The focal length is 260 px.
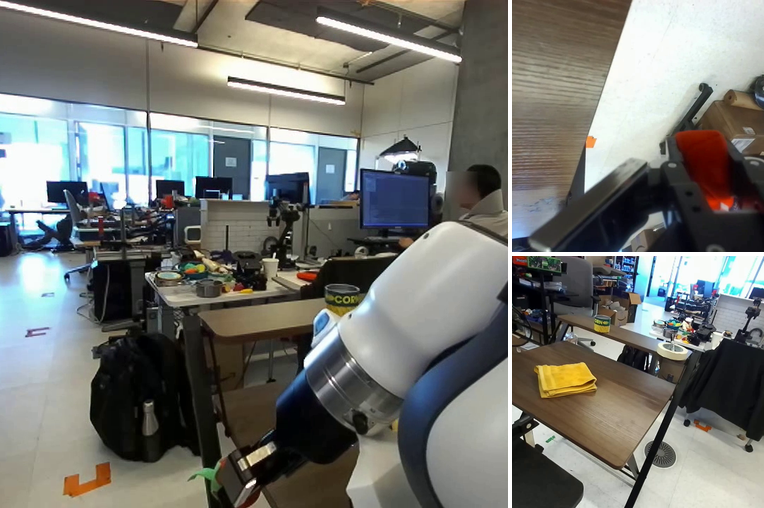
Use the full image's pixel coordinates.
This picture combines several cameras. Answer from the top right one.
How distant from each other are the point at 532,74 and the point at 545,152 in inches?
3.21

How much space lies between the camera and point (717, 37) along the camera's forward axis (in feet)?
2.553

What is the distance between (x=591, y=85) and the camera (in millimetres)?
173

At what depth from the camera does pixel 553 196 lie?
27.9cm

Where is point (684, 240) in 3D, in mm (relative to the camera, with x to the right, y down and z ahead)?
(14, 35, 77)

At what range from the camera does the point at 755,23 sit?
2.502 feet

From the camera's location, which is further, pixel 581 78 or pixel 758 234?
pixel 581 78

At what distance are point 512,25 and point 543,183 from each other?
161mm

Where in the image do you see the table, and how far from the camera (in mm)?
[514,88], 157 mm

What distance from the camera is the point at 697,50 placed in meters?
0.800

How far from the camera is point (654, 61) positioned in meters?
0.805

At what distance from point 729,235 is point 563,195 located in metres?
0.238

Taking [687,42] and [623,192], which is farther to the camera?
[687,42]

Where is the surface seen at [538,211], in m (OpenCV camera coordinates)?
(-0.113, 0.098, 0.302)

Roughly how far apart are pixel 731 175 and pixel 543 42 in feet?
0.413

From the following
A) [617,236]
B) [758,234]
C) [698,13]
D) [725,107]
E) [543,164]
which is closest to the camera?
[758,234]

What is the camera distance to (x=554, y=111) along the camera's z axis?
0.181 metres

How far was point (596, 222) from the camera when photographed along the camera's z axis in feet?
0.295
